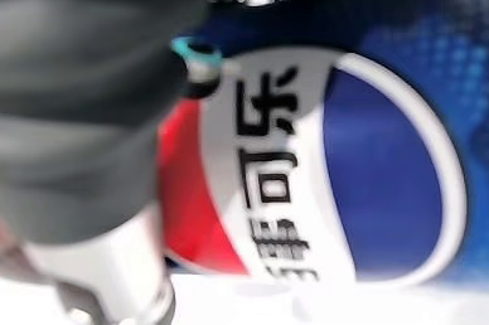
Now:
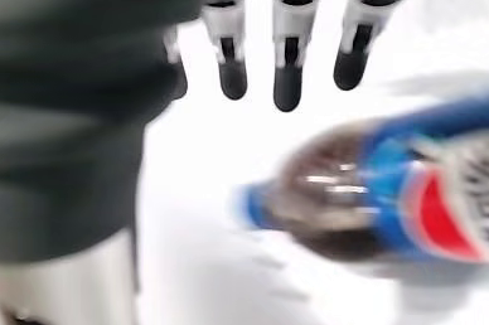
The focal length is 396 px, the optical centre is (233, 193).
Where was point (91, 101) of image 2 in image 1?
on the gripper
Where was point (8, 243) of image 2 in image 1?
on the gripper
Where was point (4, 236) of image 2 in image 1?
on the gripper
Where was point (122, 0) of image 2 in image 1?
on the gripper
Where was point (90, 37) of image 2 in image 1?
on the gripper
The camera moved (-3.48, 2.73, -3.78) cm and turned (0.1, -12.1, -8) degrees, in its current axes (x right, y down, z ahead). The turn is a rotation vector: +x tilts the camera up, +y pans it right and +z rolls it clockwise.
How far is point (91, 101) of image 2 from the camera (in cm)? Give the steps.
Same point in image 1: it moves with the camera, so can't triangulate
Estimated depth ≈ 6.3 cm
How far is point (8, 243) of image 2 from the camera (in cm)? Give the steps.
Same point in image 1: it moves with the camera, so can't triangulate
Estimated depth ≈ 8.6 cm
